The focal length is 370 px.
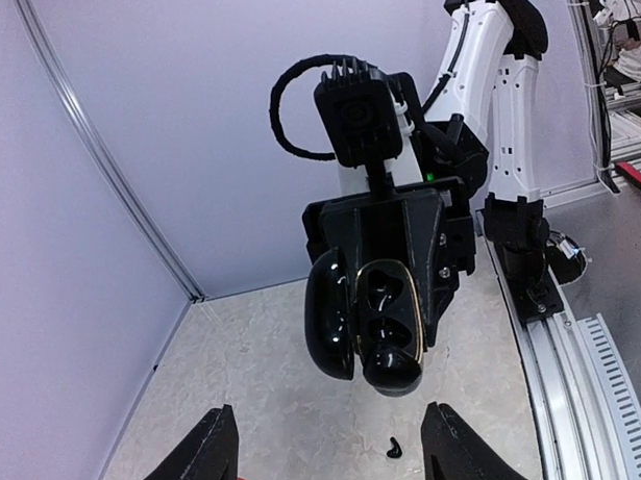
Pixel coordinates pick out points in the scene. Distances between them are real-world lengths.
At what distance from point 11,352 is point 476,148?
751 mm

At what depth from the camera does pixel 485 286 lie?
1.790 ft

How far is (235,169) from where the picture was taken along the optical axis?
2.442ft

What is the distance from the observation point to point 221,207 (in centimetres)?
80.6

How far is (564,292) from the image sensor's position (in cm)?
45.6

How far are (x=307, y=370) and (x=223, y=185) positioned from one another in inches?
16.90

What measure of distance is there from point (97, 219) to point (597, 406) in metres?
0.949

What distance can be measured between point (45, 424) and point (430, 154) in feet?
2.395

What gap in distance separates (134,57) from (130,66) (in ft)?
0.071

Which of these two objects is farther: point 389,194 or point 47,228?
point 47,228

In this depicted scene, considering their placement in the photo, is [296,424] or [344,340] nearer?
[344,340]

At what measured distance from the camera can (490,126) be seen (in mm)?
456

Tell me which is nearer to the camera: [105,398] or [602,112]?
[602,112]

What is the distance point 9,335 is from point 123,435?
28.8cm

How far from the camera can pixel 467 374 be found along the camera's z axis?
437 millimetres

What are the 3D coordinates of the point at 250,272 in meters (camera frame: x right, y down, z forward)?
(-0.173, 0.080, 0.901)

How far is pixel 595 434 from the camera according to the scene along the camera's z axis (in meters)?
0.282

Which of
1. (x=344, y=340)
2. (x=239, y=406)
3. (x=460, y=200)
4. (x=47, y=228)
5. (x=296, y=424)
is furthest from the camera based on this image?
(x=47, y=228)

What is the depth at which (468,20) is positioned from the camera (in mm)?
330

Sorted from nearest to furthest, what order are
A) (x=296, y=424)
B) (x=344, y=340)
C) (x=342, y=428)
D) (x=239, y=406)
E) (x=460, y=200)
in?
1. (x=344, y=340)
2. (x=460, y=200)
3. (x=342, y=428)
4. (x=296, y=424)
5. (x=239, y=406)

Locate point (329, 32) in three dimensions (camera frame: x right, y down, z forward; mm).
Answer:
(15, -355, 563)

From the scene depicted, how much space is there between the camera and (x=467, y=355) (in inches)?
18.12

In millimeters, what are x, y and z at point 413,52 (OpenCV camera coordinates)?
(158, -321, 561)
